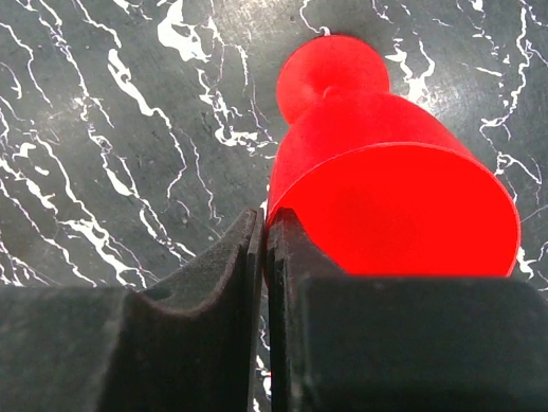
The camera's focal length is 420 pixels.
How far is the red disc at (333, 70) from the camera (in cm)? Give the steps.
Physical span ≈ 7.0 cm
Edges: (278, 89), (380, 55)
Span in pixels = √((380 − 278)² + (89 − 55)²) = 108 px
Depth = focal length × physical span ÷ span in pixels = 420 × 7.0 ÷ 108 = 27.2 cm
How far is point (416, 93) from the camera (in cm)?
28.6
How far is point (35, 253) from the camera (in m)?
0.369
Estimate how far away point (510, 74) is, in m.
0.276
